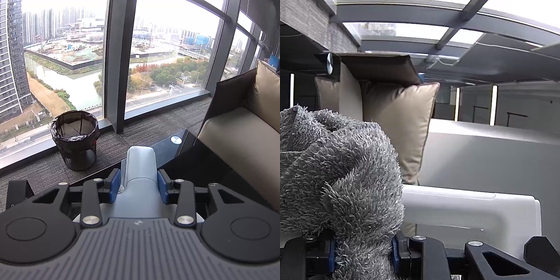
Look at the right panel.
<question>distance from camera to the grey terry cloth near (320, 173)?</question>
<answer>Its depth is about 101 millimeters.</answer>
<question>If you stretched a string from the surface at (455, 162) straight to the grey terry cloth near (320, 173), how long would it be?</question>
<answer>About 1962 millimeters, straight-line.</answer>
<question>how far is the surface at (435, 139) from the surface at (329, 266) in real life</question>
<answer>They're about 1878 millimeters apart.</answer>
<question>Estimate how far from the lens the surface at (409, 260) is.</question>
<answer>It's about 92 millimeters away.</answer>
